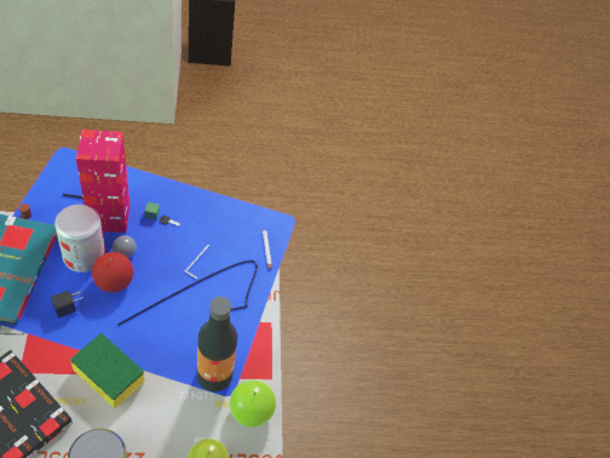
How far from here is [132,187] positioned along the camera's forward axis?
4.595 ft

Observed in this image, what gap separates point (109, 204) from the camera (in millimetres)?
1264

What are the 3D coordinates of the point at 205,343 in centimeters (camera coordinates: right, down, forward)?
(-14.8, 17.0, 106.2)

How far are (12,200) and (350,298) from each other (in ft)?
3.901

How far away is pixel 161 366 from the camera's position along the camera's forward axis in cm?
119.0

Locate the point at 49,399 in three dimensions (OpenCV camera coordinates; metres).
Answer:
(-0.397, 0.264, 1.107)

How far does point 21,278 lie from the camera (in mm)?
1231

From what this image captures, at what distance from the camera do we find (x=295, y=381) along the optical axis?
7.134 ft

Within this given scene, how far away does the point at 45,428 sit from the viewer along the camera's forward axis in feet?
3.545

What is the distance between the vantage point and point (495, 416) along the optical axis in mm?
2198

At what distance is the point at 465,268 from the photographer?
2513 mm

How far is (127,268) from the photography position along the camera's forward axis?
122.9 cm

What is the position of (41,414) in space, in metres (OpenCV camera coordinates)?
(-0.403, 0.284, 1.092)

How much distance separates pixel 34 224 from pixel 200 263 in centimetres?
30.8
